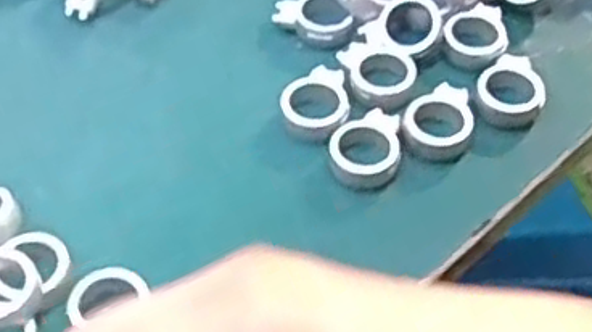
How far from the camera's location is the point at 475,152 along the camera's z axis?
1.160ft

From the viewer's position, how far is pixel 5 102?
374mm

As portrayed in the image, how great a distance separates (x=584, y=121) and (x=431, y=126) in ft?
0.206

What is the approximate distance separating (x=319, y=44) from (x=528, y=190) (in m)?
0.104

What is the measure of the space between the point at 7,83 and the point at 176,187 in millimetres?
88

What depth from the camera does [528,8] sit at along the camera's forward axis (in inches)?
15.58

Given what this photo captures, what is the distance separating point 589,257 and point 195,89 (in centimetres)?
38.8

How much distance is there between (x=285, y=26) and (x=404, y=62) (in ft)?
0.178

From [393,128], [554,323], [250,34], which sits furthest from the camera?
[250,34]

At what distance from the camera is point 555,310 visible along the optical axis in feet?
0.757

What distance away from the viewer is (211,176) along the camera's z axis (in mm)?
353

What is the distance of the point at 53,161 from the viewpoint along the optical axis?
35.4cm

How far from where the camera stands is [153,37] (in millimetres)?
391

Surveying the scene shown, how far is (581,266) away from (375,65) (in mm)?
361

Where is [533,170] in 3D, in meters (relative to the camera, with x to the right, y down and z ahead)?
(0.090, 0.002, 0.351)

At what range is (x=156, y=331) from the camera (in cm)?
19.0

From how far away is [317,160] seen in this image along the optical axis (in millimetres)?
350

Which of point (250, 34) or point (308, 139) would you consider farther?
point (250, 34)

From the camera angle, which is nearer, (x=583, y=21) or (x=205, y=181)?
(x=205, y=181)

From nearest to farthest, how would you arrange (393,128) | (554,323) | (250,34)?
1. (554,323)
2. (393,128)
3. (250,34)

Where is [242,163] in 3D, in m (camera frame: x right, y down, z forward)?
(-0.020, -0.001, 0.354)

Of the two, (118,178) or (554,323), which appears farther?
(118,178)

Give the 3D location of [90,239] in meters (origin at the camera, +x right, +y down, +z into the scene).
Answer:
(-0.073, 0.026, 0.334)
